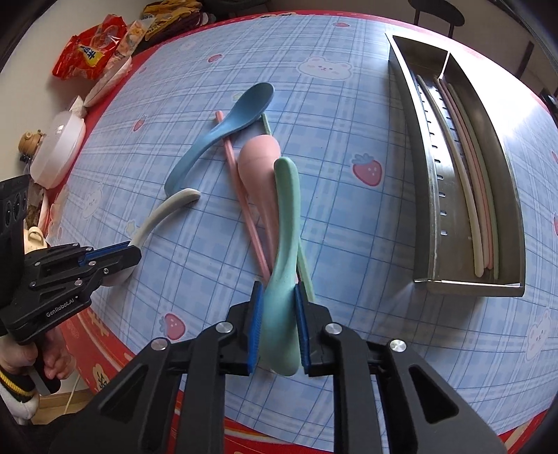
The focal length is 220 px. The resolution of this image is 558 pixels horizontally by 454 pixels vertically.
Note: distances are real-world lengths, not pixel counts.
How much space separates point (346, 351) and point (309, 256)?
0.090 meters

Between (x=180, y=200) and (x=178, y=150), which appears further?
(x=178, y=150)

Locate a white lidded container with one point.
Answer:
(57, 149)

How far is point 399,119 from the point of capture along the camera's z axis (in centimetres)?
15.9

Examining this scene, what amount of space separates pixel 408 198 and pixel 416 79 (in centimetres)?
16.9

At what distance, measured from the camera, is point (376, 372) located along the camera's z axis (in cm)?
6.2

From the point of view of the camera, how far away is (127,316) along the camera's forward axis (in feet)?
0.566

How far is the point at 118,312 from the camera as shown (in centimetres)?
17.7

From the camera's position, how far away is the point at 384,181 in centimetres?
15.0

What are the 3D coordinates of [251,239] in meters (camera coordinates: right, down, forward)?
(-0.020, 0.006, 0.161)

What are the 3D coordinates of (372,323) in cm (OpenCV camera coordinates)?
(6.5, 6.3, 12.7)

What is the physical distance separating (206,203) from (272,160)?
6.9 cm

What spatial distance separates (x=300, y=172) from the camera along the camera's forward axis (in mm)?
167

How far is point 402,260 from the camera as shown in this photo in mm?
133

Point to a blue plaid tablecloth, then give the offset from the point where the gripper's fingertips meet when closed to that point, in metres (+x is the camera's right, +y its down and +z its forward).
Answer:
[349,216], offset (0.051, -0.048, 0.020)

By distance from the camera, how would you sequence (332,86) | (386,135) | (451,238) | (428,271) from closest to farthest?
1. (428,271)
2. (451,238)
3. (386,135)
4. (332,86)

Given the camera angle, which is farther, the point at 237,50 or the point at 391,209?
the point at 237,50

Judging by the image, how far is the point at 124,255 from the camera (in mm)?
152

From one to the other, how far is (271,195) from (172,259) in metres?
0.105
